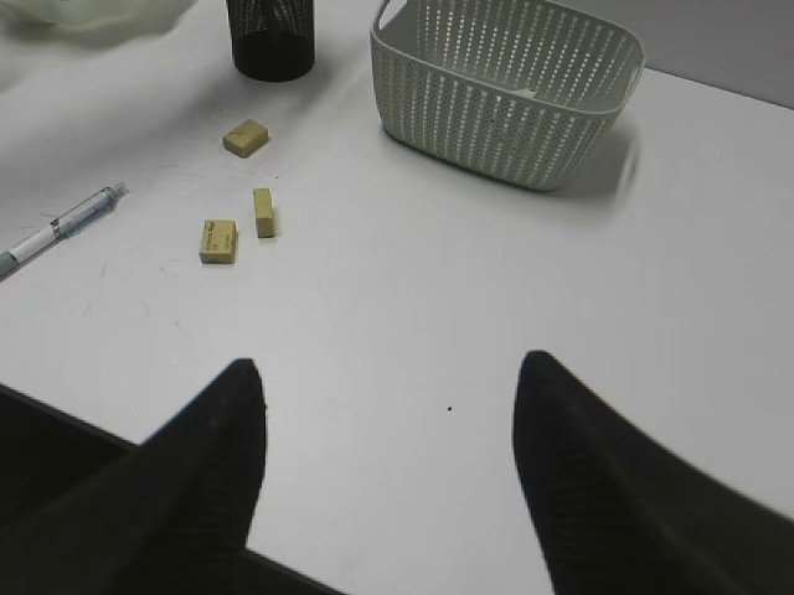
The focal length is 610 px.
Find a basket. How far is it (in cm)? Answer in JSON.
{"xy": [509, 74], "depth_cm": 57.9}
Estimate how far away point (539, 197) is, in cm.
50.0
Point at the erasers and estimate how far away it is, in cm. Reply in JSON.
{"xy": [246, 138], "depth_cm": 49.4}
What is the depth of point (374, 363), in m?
0.386
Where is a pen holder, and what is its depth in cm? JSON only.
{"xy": [271, 37], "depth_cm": 54.0}
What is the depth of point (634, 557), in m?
0.070
